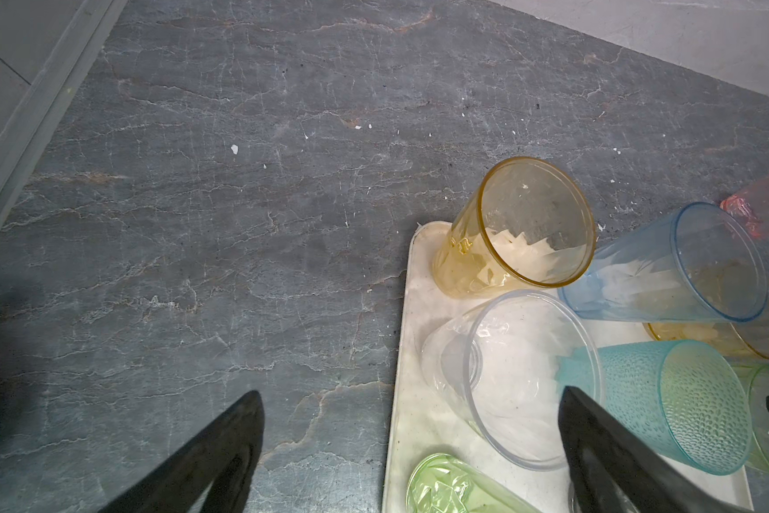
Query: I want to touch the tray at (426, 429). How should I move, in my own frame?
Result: Travel 1.3 cm to the right, 17.3 cm down and 10.5 cm forward.
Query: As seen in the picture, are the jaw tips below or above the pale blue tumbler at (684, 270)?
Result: The jaw tips appear below the pale blue tumbler at (684, 270) in the picture.
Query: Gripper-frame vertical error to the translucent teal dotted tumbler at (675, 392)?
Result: The TCP, moving up or down in the gripper's frame to center on the translucent teal dotted tumbler at (675, 392), needs to go 9.2 cm down.
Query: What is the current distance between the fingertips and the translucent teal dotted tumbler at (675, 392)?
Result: Around 21.7 cm to the translucent teal dotted tumbler at (675, 392).
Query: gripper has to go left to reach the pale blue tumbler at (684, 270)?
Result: no
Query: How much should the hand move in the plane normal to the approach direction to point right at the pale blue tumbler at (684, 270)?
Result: In the gripper frame, pointing the fingers straight at the pale blue tumbler at (684, 270) calls for a shift of 18.7 cm to the right and 2.2 cm down.
